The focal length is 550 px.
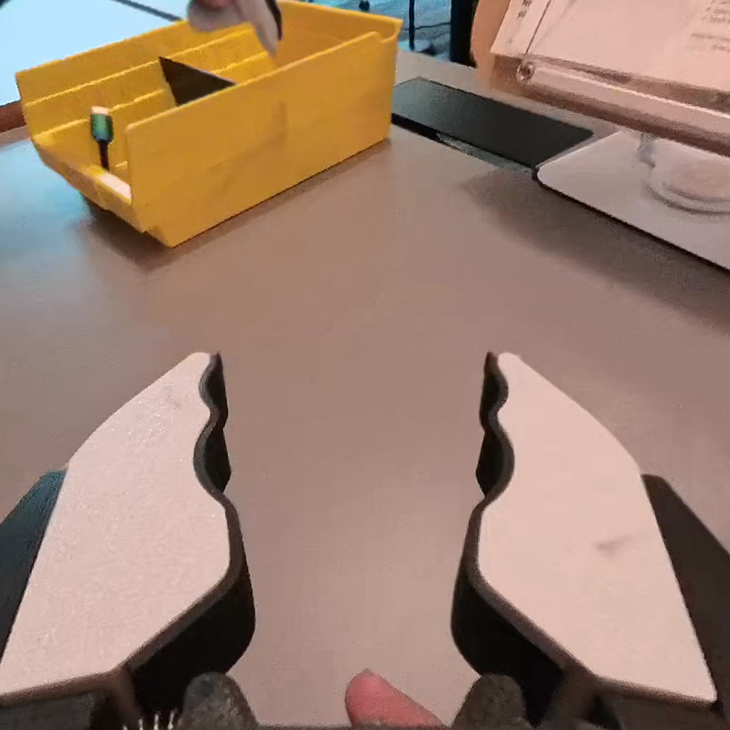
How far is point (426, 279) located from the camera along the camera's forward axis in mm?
402

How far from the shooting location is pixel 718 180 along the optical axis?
445 mm

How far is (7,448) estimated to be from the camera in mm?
315

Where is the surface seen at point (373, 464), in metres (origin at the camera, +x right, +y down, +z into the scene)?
(0.004, 0.055, 0.289)

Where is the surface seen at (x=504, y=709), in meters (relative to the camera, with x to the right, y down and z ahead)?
(0.015, 0.037, 0.056)

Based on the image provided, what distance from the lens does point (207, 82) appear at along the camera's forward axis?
52.7 cm

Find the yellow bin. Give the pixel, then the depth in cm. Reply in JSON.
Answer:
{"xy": [249, 150], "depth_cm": 46.0}

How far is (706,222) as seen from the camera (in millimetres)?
421

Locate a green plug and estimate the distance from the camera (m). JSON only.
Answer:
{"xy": [99, 124], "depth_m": 0.528}

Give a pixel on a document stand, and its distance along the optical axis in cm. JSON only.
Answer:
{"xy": [726, 207], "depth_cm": 42.4}

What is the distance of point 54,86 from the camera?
1.690 feet

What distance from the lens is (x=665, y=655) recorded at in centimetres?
6.3

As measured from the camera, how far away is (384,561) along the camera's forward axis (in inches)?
9.81
